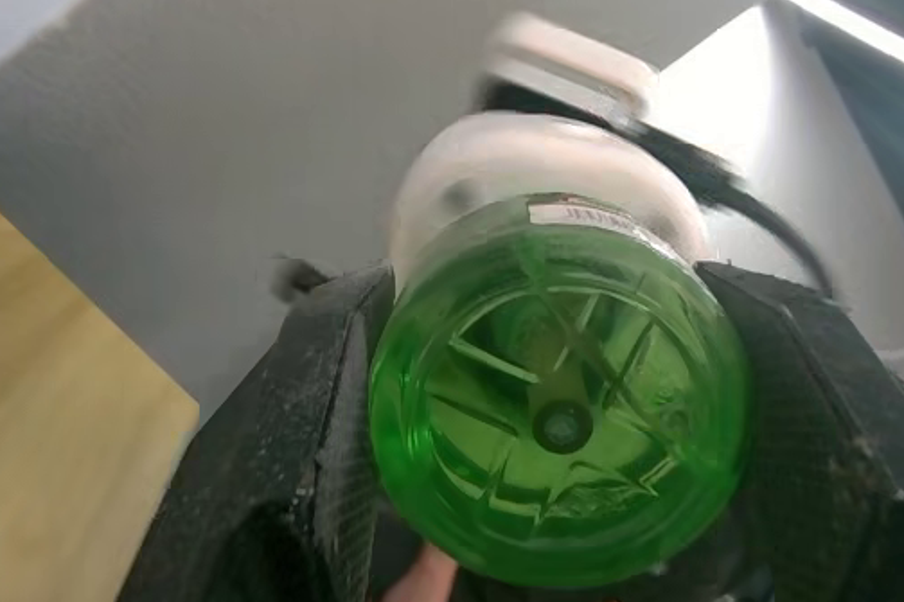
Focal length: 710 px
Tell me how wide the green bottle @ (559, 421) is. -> approx. 42 millimeters
